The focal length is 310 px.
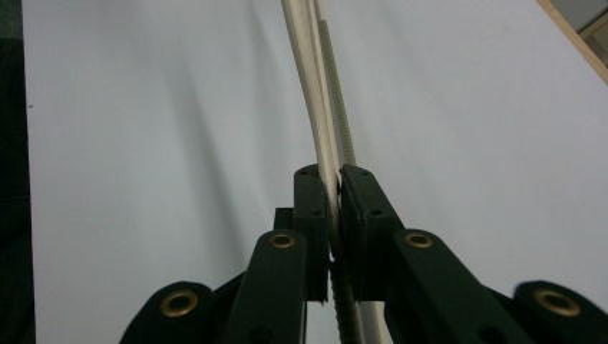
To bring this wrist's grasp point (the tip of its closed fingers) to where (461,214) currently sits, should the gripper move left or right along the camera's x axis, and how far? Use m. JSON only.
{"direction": "right", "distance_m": 0.091}

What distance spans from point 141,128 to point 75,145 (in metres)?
0.030

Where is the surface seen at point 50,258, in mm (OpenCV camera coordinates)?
(-101, 35, 124)

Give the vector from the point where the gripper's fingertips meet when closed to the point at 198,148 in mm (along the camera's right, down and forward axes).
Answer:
(-64, -19, 52)

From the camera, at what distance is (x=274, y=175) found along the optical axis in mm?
171

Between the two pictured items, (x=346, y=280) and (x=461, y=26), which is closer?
(x=346, y=280)

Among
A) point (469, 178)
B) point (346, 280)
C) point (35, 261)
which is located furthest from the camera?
point (469, 178)

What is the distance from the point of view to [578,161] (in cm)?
25.9

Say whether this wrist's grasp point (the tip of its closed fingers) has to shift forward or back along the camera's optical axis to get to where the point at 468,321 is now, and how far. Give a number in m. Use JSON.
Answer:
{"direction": "back", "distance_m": 0.065}

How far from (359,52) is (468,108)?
0.322 feet

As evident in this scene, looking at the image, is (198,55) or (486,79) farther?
(486,79)

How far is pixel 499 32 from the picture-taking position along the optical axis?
1.045ft

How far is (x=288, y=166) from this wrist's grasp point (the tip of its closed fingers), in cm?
6.7

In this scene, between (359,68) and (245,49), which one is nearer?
(245,49)

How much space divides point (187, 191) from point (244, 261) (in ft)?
0.145

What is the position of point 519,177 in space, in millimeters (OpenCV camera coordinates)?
(160, 4, 229)

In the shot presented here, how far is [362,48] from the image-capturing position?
24.1 cm

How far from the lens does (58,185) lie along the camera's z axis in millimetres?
137

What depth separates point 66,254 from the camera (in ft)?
0.414

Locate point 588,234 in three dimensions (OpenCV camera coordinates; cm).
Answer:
(20.6, 4.5, 22.3)

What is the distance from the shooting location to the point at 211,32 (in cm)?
20.3

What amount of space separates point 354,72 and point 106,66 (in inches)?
6.18

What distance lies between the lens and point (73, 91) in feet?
0.517

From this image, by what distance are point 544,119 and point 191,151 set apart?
0.294m

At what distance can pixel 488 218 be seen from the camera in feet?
0.663

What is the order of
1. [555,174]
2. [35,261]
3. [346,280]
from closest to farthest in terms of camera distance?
[346,280], [35,261], [555,174]

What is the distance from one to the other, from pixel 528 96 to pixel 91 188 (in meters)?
0.340
